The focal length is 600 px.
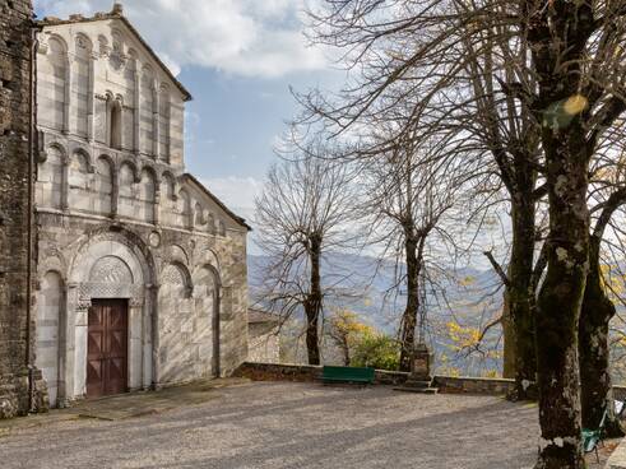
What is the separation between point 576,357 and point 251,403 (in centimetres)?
959

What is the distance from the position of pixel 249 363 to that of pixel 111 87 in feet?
31.2

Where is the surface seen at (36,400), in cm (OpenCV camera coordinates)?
(-609, 367, 1339)

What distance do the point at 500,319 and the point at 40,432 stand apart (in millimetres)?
12009

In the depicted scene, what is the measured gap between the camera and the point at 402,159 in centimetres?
895

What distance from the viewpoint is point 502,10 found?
7716 mm

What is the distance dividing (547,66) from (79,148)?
38.6 feet

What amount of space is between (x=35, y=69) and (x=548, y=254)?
12405mm

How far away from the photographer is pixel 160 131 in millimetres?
17756

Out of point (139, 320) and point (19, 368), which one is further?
point (139, 320)

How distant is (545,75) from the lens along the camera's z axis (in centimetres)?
710

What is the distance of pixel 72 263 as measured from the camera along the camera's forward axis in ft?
48.1

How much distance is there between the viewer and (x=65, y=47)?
1499 centimetres

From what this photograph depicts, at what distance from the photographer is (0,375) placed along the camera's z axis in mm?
12842

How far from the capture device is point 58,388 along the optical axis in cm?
1408

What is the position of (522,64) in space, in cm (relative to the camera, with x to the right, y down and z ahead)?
(270, -220, 760)

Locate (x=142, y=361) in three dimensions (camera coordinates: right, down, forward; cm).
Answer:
(-471, 350, 1667)

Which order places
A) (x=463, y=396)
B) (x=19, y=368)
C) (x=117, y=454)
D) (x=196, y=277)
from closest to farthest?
1. (x=117, y=454)
2. (x=19, y=368)
3. (x=463, y=396)
4. (x=196, y=277)

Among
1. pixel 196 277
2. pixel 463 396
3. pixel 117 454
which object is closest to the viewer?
pixel 117 454

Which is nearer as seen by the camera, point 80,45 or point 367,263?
point 80,45

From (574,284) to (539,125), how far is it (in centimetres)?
203

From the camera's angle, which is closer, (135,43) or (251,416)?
(251,416)

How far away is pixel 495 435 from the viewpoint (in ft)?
36.8
